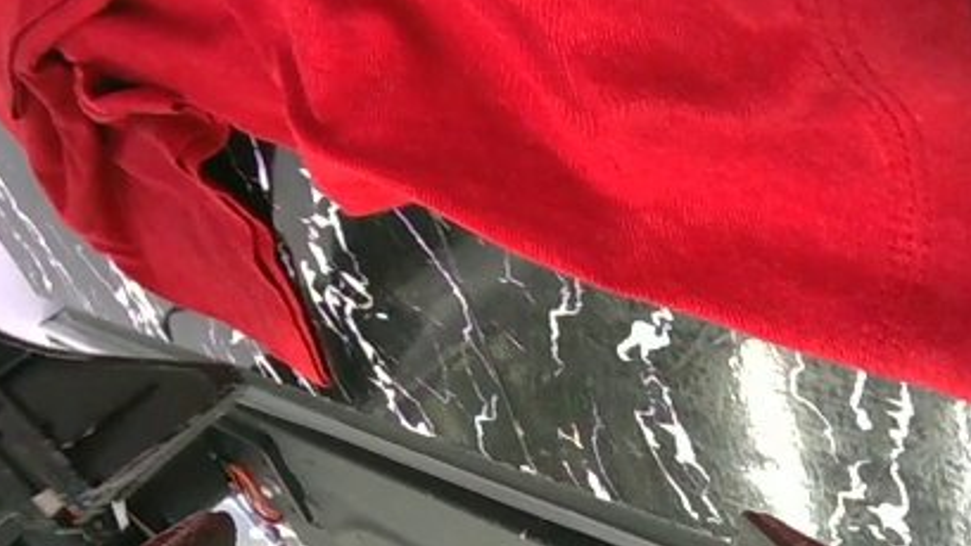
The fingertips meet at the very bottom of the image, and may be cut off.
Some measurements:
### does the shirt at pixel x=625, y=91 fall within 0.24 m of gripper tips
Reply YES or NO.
YES.

